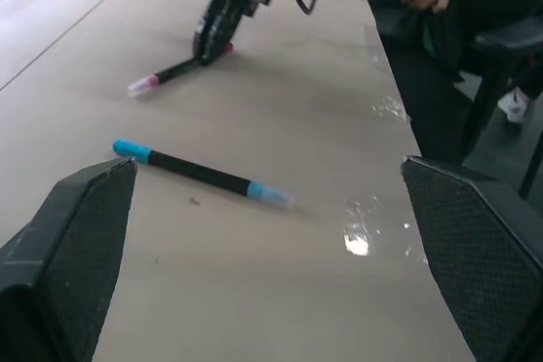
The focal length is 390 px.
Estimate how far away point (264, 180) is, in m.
0.282
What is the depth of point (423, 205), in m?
0.091
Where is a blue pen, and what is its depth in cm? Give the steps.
Location: (253, 189)
Edge pixels: (114, 145), (292, 202)
Size in pixels = √((292 − 114)² + (202 − 145)²) = 187 px
Actual size ≈ 13.8 cm
Depth = focal length × actual size / size in pixels = 390 × 13.8 / 187 = 28.8 cm
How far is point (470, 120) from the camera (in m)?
0.832
